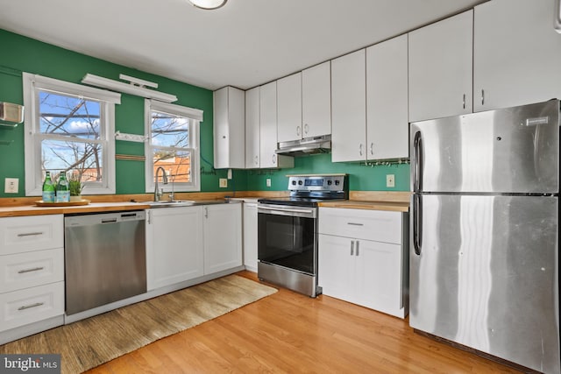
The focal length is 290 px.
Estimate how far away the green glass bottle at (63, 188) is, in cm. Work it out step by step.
Opposite edges: (63, 171), (62, 202)
Actual size ≈ 27.3 cm
Apparent size = √((63 - 62)² + (202 - 171)²) = 31 px
Depth = focal length · actual size / apparent size = 290 · 27.3 / 31 = 255.4 cm
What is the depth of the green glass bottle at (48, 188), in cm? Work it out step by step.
Opposite edges: (48, 171), (48, 202)
Actual size ≈ 26.2 cm
Apparent size = 202 - 171 = 31 px
Depth = focal length · actual size / apparent size = 290 · 26.2 / 31 = 245.1 cm
